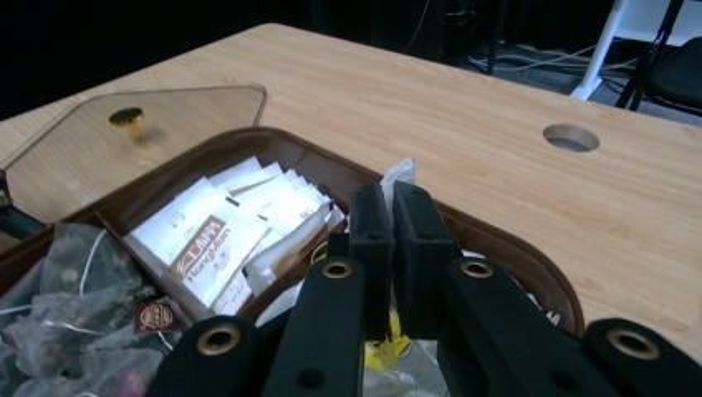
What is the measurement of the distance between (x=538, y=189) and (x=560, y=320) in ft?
0.542

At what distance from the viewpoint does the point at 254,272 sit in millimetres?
193

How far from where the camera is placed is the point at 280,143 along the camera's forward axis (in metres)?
0.271

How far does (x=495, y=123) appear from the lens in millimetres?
374

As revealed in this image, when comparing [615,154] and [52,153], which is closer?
[615,154]

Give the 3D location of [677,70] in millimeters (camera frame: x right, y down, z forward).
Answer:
(737, -288, 805)

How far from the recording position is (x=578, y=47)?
5.917ft

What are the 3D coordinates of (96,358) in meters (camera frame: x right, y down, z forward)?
(-0.116, 0.073, 0.164)

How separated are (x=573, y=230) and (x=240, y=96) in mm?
385

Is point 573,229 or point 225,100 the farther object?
point 225,100

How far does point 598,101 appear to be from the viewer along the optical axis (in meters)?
1.525

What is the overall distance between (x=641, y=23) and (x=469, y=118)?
5.032 feet

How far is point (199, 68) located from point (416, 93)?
32.3 cm

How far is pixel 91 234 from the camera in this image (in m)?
0.205

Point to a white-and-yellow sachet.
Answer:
(403, 176)

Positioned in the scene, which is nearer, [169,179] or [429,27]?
[169,179]

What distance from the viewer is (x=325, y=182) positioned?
0.262 m

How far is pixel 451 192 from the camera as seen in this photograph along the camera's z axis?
30.0cm
